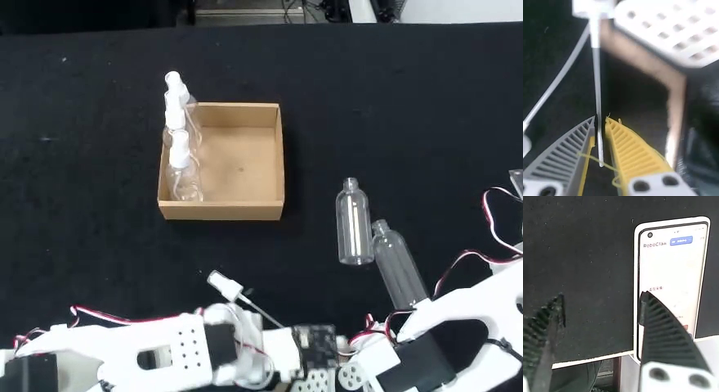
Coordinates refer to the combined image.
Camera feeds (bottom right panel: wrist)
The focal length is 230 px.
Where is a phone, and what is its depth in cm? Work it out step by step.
Location: (671, 284)
Edge pixels: (634, 288), (701, 288)
Span in pixels = 701 - 634 = 67 px
Physical span ≈ 7.3 cm
Distance = focal length × physical span / span in pixels = 230 × 7.3 / 67 = 25.1 cm
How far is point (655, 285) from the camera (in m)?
0.235
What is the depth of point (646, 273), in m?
0.228
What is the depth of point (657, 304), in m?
0.120
